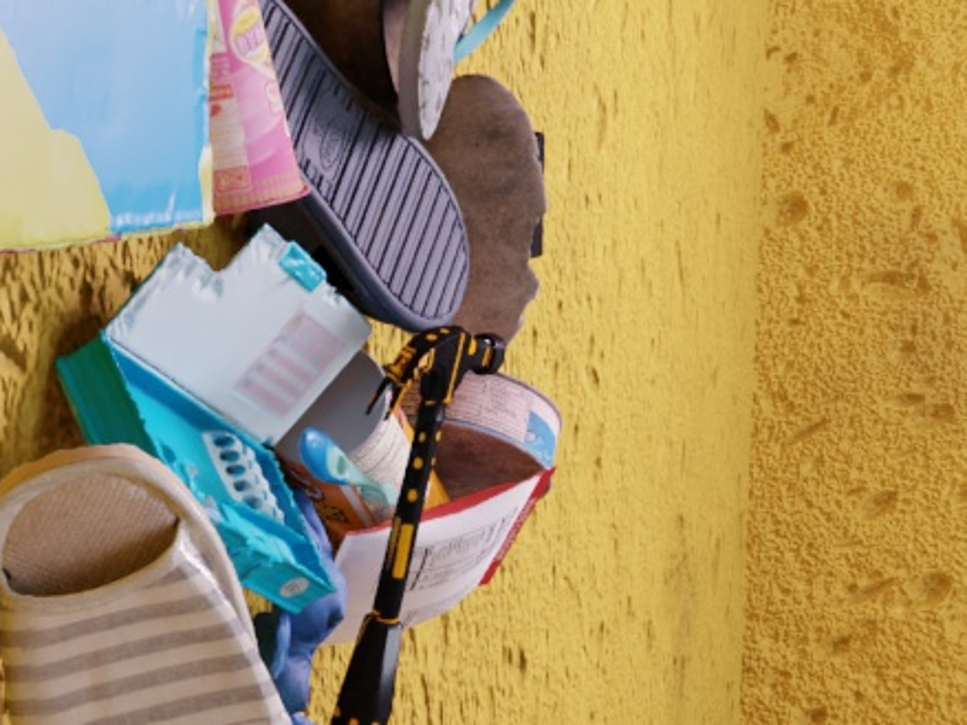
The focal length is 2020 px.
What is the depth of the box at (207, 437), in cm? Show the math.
Edges: (86, 341), (334, 592)
True size ≈ 17.2 cm
Size in the image = √((334 − 86)² + (592 − 341)²) = 353 px
Depth = focal length × true size ÷ size in the image = 2020 × 17.2 ÷ 353 = 98.4 cm
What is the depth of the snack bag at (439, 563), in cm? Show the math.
Edges: (324, 642), (551, 472)
True size ≈ 16.6 cm
Size in the image = √((551 − 324)² + (642 − 472)²) = 284 px
Depth = focal length × true size ÷ size in the image = 2020 × 16.6 ÷ 284 = 118.1 cm
